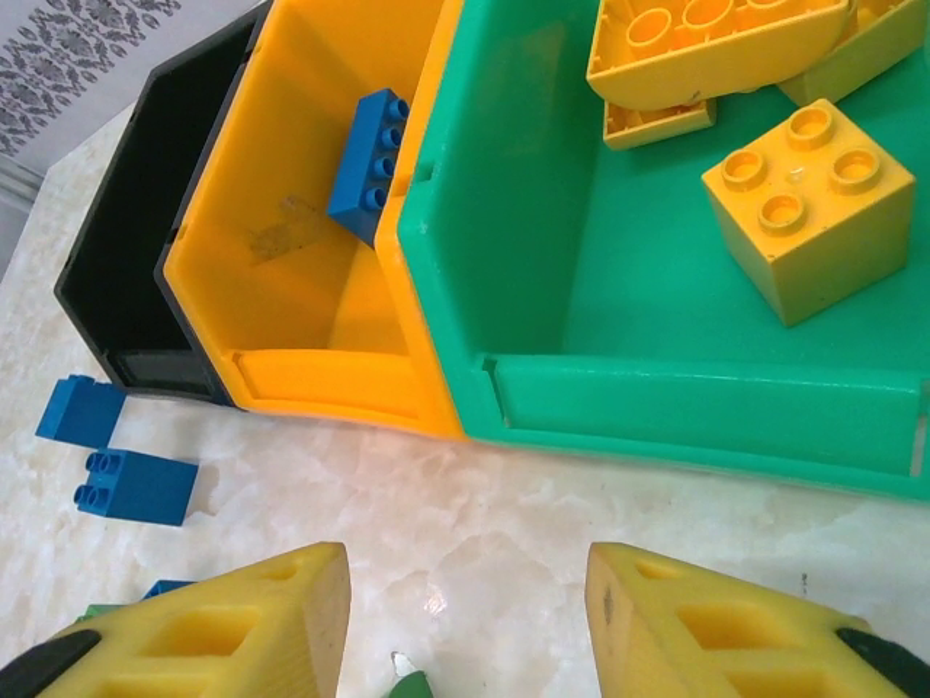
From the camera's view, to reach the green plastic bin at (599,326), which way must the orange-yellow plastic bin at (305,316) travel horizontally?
right
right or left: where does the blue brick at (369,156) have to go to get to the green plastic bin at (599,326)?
right
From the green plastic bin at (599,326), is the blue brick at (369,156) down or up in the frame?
up
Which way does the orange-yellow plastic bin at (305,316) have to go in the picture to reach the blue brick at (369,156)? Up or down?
up
